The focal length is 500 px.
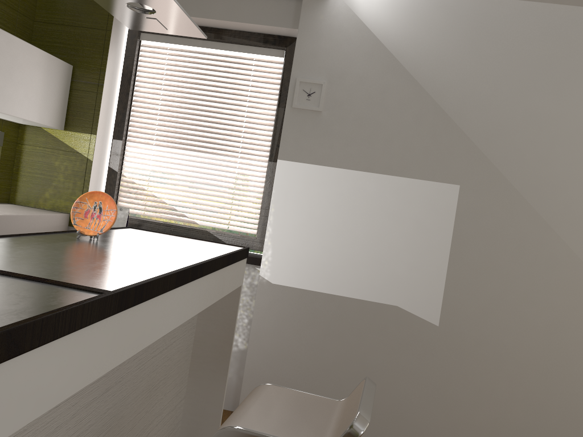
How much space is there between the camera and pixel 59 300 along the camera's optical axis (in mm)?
1027

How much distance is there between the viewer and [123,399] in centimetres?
183

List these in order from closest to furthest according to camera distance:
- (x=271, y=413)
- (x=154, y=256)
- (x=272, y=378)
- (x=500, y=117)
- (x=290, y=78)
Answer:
(x=271, y=413), (x=154, y=256), (x=500, y=117), (x=272, y=378), (x=290, y=78)

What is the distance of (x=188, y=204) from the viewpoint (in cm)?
350

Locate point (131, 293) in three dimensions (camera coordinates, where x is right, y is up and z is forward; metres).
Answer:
(-0.39, -0.18, 1.24)

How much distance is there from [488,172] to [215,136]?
5.81ft

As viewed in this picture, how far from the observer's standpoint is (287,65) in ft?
11.0

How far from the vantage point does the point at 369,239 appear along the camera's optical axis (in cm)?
303

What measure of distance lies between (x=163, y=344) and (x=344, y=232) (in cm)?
132

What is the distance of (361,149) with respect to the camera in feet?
9.94

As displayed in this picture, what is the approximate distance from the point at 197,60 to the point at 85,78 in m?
10.2

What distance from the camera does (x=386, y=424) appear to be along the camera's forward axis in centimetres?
303

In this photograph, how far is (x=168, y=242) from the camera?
7.50 feet

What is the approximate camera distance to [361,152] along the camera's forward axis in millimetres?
3031

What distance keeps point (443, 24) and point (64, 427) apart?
109 inches

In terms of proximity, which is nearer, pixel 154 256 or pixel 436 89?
pixel 154 256

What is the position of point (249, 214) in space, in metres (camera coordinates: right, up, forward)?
(-0.29, 0.03, 3.44)

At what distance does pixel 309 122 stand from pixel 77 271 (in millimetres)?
1995

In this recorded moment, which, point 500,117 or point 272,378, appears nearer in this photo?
point 500,117

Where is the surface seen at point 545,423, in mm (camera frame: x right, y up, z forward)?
(1467, -1187, 2920)

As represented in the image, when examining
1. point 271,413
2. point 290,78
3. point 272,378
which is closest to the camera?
point 271,413

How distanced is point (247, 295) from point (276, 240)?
433 millimetres

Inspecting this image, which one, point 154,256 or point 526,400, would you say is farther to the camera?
point 526,400
